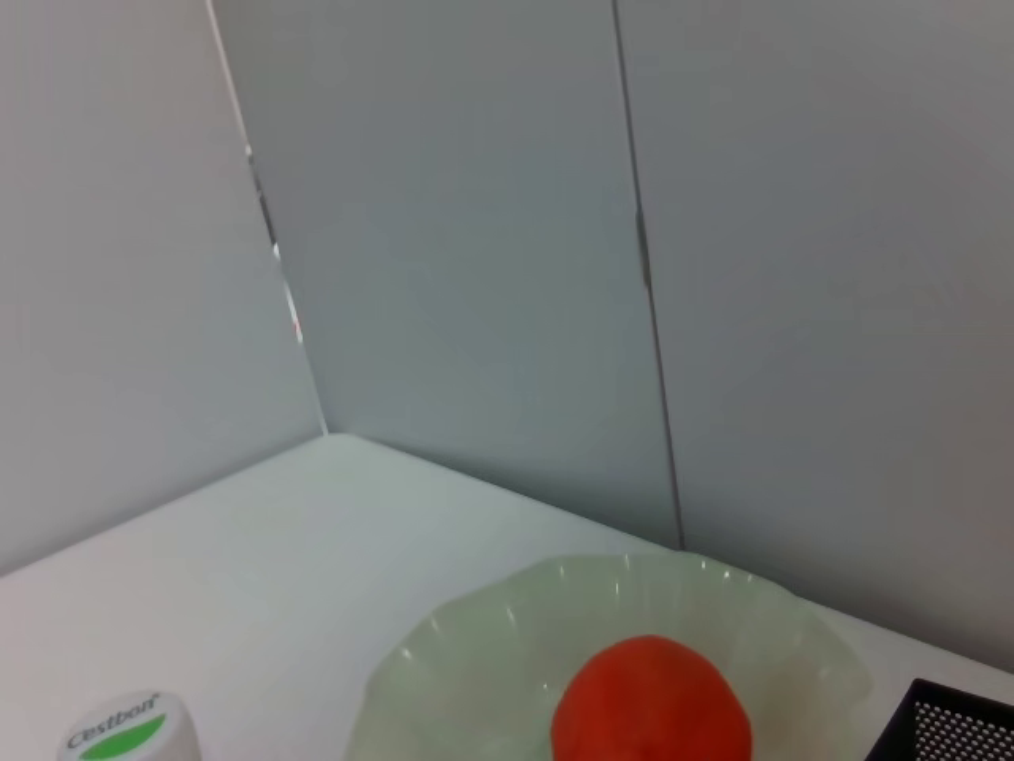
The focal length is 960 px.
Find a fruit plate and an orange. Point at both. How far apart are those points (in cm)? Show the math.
Fruit plate: at (469, 688), depth ≈ 47.7 cm
Orange: at (650, 701), depth ≈ 38.8 cm
Difference across the image ≈ 8.0 cm
Depth difference = 47.7 - 38.8 = 8.9 cm
Distance = sqrt(difference across the image^2 + depth difference^2) = sqrt(8.0^2 + 8.9^2) = 12.0 cm
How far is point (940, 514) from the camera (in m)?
0.494
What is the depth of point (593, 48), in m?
0.542
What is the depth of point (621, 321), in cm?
60.7
